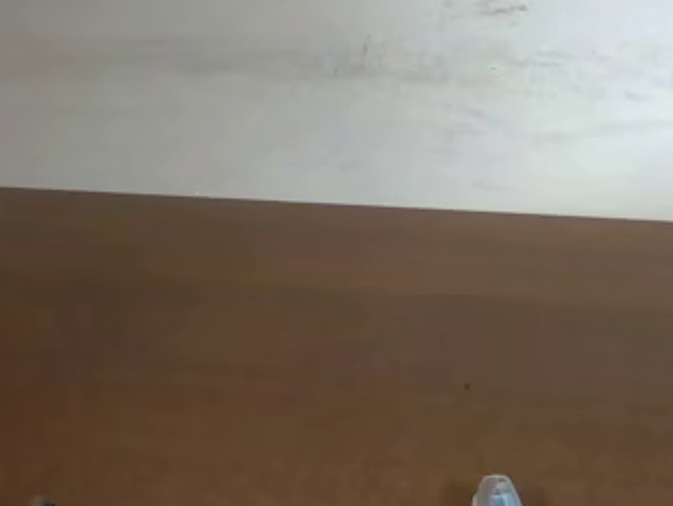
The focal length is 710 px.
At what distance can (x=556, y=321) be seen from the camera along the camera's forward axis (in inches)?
17.86

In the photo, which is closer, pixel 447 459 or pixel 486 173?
pixel 447 459

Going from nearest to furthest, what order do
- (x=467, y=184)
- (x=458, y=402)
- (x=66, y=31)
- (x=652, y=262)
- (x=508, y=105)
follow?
(x=458, y=402) → (x=652, y=262) → (x=508, y=105) → (x=467, y=184) → (x=66, y=31)

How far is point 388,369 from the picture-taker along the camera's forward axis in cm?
42.0

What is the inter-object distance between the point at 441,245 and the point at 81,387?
0.931 ft

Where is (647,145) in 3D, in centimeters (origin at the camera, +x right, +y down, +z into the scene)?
(25.7, -8.9, 56.1)

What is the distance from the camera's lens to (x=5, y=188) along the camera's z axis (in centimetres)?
74.4

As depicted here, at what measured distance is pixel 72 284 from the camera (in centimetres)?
54.8

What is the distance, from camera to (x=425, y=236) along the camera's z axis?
586 mm

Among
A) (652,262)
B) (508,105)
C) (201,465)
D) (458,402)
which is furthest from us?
(508,105)

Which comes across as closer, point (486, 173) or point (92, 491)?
point (92, 491)

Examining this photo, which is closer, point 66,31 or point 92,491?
point 92,491

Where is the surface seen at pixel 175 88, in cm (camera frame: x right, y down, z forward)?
(-14.0, -14.5, 65.4)

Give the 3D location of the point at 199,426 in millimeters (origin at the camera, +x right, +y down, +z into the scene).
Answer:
(-73, 94, 388)

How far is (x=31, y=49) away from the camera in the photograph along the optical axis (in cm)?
67.6

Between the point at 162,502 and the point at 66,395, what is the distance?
11.7 centimetres

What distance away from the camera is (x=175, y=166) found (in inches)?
27.14

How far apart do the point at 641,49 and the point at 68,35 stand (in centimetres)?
48.7

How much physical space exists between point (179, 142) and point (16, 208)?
16.4cm

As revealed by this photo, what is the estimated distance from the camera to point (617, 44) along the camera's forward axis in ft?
1.75

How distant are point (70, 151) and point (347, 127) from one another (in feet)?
0.91

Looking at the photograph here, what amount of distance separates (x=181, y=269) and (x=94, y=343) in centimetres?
10.5

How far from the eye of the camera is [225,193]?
689 millimetres
